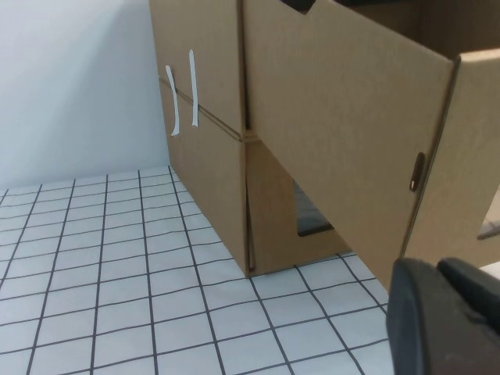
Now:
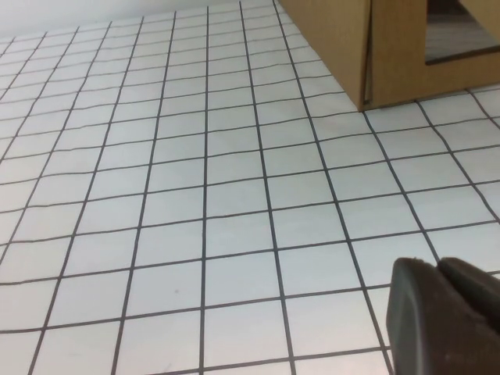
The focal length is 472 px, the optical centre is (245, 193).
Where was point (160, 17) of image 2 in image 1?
[59, 185]
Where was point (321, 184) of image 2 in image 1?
[211, 359]
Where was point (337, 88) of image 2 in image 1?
[226, 255]
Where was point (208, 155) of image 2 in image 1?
[97, 333]
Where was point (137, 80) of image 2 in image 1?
[29, 251]
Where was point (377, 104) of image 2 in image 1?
[262, 271]
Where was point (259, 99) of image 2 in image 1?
[153, 268]
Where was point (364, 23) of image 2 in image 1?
[242, 203]
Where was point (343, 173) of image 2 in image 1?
[232, 344]
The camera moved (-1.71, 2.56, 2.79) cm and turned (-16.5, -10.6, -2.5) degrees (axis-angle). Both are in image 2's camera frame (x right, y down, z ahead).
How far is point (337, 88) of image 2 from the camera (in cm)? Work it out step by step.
Match in image 1: (226, 255)
Lens distortion: small
Corrected for the turn = (226, 255) rotated by (16.5, 10.6, 2.5) degrees = (315, 119)
Disparity in y = 119 - 88 = 31 px
Pixels from centre = 119 - 193 = -74 px
Depth = (focal length * move down - pixels from centre * move ahead) / disparity = (472 * 2.56 - (-74) * 2.79) / 31 = (1208.32 - (-206.46)) / 31 = 1414.78 / 31 = 45.6 cm
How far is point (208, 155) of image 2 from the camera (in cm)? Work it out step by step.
Match in image 1: (97, 333)
Lens distortion: small
Corrected for the turn = (97, 333) rotated by (16.5, 10.6, 2.5) degrees = (190, 186)
Disparity in y = 186 - 155 = 31 px
Pixels from centre = 186 - 193 = -7 px
Depth = (focal length * move down - pixels from centre * move ahead) / disparity = (472 * 2.56 - (-7) * 2.79) / 31 = (1208.32 - (-19.53)) / 31 = 1227.85 / 31 = 39.6 cm
